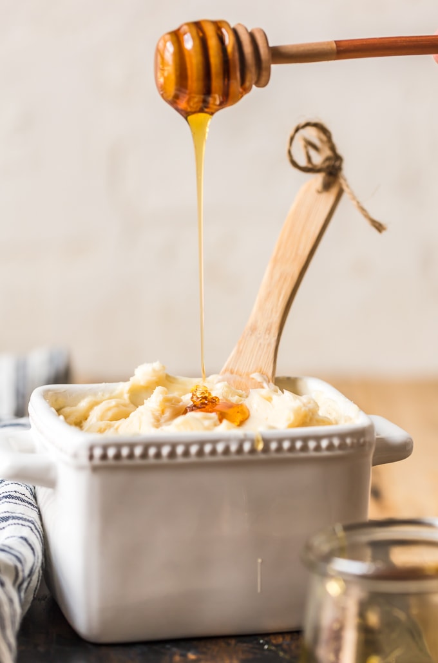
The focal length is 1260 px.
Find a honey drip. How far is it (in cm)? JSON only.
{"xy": [199, 144], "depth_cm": 38.6}
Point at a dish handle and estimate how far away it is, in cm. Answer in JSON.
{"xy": [390, 441], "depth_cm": 36.0}
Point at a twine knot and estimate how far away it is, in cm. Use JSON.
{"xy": [324, 162], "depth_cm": 41.2}
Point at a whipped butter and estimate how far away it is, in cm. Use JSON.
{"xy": [176, 406], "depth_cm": 36.2}
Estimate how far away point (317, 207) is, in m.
0.416
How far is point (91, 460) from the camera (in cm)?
32.6
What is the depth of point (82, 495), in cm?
32.8
